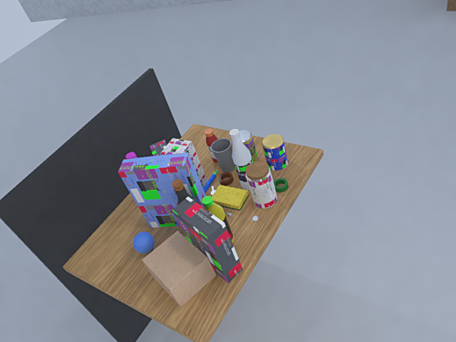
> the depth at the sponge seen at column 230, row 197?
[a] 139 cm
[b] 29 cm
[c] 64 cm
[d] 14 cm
a
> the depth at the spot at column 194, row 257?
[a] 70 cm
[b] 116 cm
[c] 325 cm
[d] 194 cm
b
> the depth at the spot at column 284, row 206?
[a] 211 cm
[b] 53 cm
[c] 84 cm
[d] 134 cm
d
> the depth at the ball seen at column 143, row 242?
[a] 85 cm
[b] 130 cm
b
